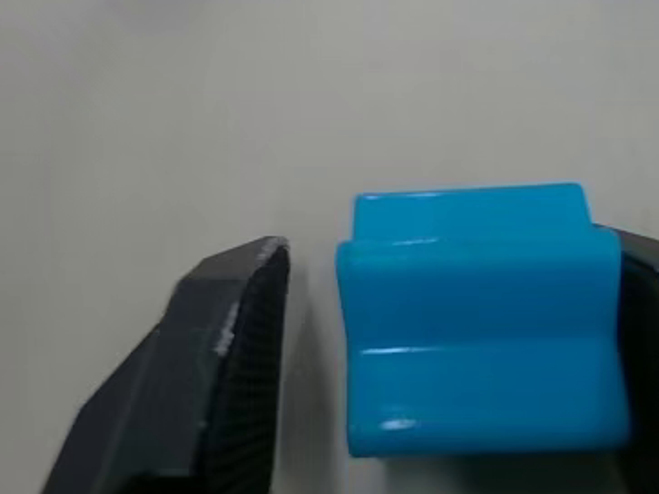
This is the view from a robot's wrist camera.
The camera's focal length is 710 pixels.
Question: What's the actual width across the bright blue block at <481, 318>?
Answer: About 3.2 centimetres across.

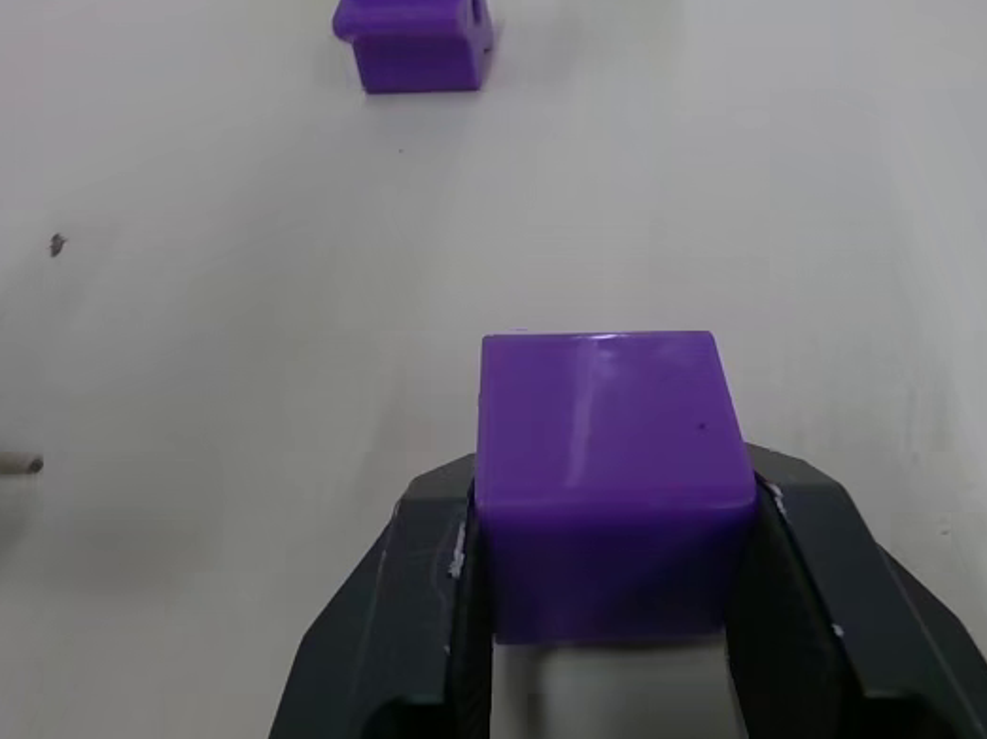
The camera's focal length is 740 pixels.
Question: What's the actual width across the purple block at <613, 479>?
Answer: About 2.9 centimetres across.

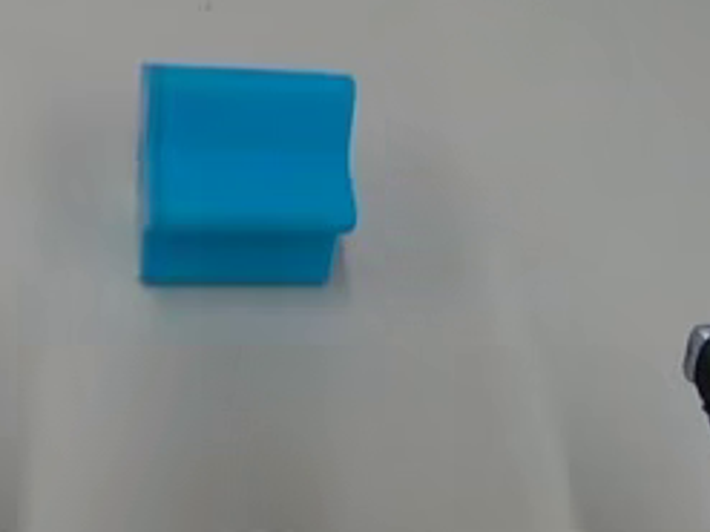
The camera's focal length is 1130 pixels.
Question: What's the actual width across the blue block at <245, 173>?
Answer: About 2.9 centimetres across.

